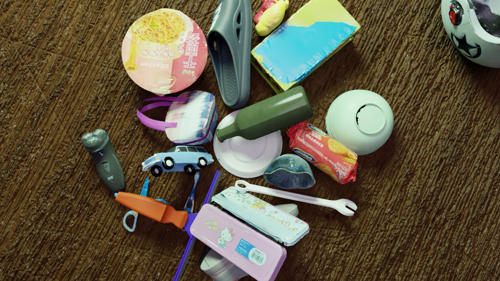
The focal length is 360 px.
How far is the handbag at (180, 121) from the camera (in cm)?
77.8
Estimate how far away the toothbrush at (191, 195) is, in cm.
79.1
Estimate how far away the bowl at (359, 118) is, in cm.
78.4
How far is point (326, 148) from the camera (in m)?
0.737
